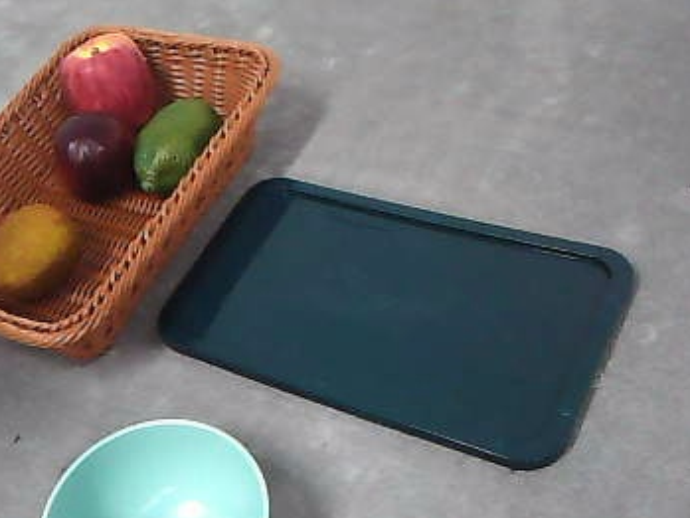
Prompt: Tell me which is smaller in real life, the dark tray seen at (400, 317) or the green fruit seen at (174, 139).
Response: The green fruit

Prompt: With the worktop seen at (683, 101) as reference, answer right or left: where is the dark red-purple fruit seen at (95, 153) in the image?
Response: Left

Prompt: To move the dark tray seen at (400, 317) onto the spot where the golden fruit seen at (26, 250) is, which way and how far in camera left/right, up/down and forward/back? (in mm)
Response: Left by 239 millimeters; up by 45 millimeters; forward by 29 millimeters

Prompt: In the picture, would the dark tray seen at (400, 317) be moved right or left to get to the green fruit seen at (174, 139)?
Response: Left

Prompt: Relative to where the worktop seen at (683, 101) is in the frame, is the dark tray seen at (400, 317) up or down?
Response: Down

